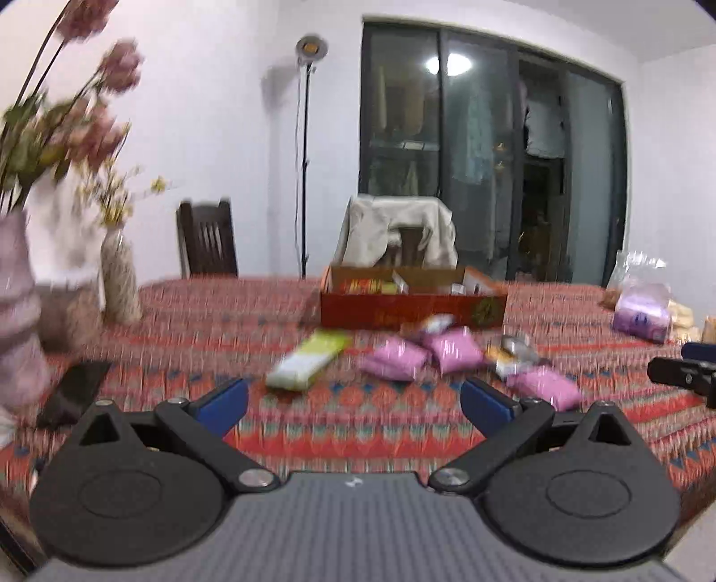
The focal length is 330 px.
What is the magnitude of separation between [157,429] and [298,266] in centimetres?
212.2

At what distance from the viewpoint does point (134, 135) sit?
0.65 meters

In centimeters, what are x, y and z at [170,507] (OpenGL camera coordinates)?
(-3.3, -3.7, -4.4)

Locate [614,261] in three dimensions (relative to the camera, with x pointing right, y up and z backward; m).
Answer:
(2.210, 0.315, -2.213)

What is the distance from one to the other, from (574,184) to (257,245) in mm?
2358

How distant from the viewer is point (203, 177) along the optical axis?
109.6 cm

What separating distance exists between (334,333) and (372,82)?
2.13m

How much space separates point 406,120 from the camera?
6.877ft

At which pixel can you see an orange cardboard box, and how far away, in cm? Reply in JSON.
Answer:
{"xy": [412, 309], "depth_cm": 54.3}

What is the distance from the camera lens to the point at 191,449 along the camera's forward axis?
0.07 metres

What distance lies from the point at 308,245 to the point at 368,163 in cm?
68.7

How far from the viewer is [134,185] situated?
27.07 inches

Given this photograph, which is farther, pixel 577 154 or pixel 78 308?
pixel 577 154

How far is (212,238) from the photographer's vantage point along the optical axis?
1.16 meters

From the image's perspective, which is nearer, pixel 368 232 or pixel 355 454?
pixel 355 454

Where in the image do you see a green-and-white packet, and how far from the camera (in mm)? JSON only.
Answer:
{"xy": [309, 361], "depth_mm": 405}

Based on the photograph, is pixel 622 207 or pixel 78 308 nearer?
pixel 78 308

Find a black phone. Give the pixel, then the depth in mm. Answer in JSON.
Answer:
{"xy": [74, 392], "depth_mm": 290}

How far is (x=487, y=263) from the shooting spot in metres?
2.65

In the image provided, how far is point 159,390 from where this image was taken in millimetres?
346
